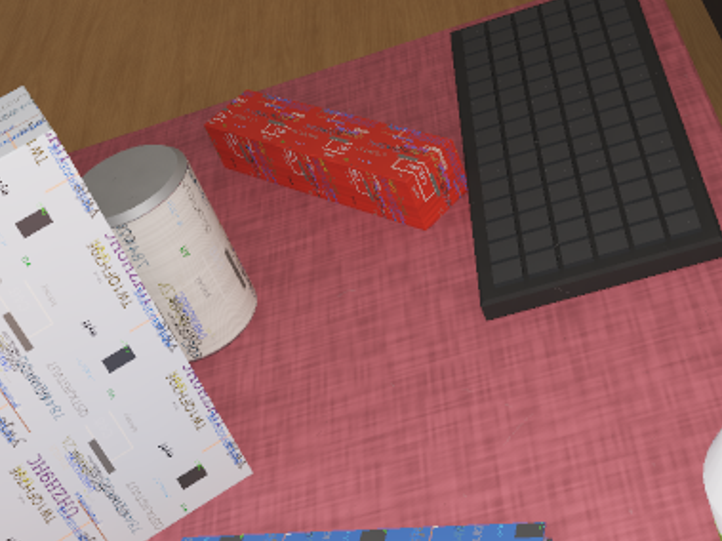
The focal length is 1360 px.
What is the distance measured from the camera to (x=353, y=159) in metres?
0.82

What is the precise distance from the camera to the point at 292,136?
0.87 meters

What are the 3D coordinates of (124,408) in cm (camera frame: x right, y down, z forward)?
(-11.2, 6.5, 65.1)

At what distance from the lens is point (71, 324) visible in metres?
0.62

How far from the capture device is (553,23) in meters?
0.91

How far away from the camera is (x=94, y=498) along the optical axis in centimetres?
66.6

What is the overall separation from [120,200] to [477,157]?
22.1 cm

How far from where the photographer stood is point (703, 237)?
0.70 metres

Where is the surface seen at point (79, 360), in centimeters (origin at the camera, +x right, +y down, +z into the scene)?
(-12.9, 4.1, 62.9)

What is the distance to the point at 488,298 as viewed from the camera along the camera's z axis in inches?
28.36

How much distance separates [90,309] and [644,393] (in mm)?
262

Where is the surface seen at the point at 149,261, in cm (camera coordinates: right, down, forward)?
(-11.5, -0.5, 74.1)

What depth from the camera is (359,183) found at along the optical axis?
2.711 ft

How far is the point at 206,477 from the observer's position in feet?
2.26
